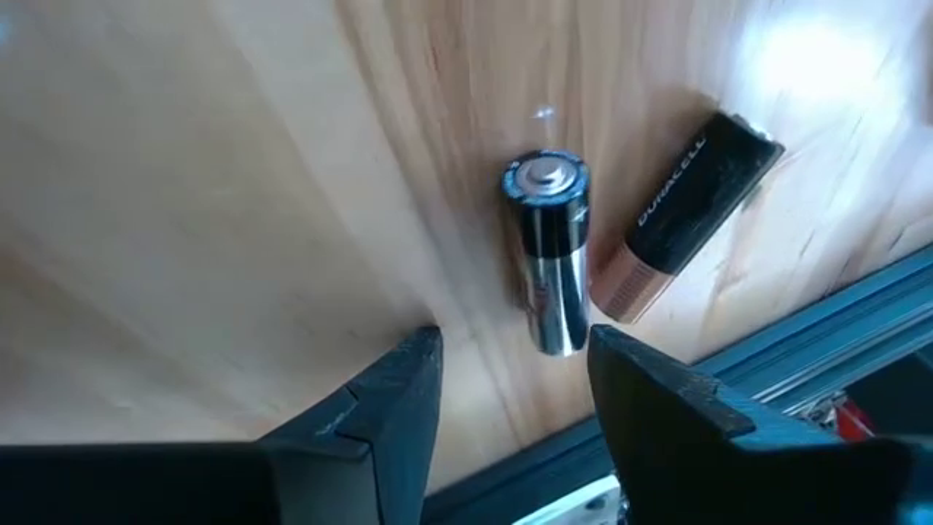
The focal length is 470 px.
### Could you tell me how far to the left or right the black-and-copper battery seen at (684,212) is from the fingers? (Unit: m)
Roughly 0.032 m to the right for the black-and-copper battery seen at (684,212).

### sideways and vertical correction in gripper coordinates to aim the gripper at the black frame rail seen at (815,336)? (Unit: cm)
In gripper coordinates, pointing the fingers straight at the black frame rail seen at (815,336) calls for a shift of 12.8 cm to the right and 3.9 cm down.

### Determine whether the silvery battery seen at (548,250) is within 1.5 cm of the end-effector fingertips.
Nope

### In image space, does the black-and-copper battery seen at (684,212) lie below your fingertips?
Nope.

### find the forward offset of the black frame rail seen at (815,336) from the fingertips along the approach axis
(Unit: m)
Roughly 0.073 m ahead of the tips.

